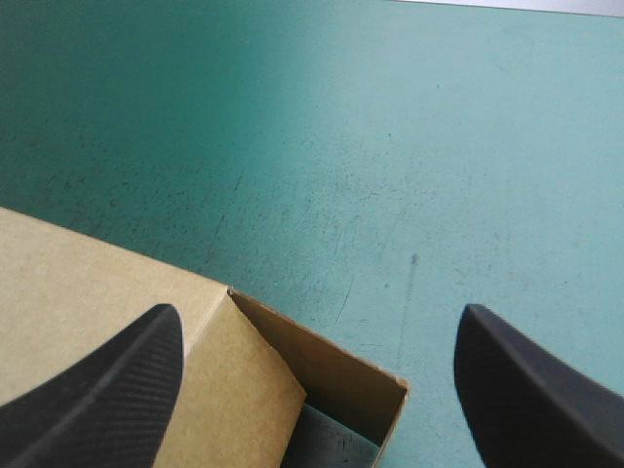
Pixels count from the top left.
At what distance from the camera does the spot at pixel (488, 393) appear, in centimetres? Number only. 10.2
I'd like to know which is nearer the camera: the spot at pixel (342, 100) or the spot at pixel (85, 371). spot at pixel (85, 371)
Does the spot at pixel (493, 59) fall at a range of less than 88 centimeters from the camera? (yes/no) yes
